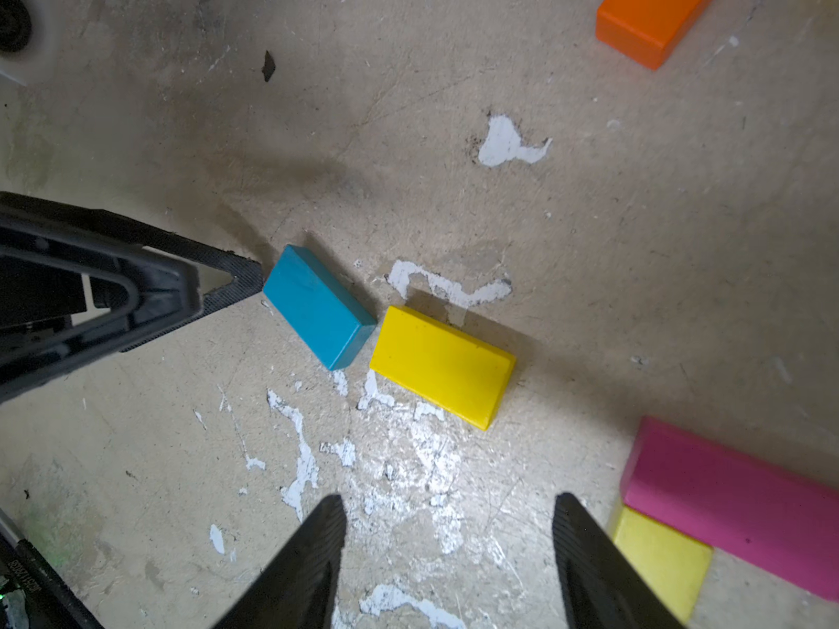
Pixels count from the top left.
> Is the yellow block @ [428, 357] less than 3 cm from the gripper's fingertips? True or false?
false
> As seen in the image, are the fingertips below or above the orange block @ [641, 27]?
below
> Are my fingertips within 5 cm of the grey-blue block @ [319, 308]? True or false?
false
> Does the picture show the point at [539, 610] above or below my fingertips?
below
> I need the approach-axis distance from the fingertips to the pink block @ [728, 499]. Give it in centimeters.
approx. 1.6 cm
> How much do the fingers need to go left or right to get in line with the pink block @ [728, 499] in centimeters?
9.2 cm right
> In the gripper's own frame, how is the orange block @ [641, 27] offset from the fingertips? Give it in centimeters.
6.8 cm right, then 11.6 cm up, then 9.2 cm forward
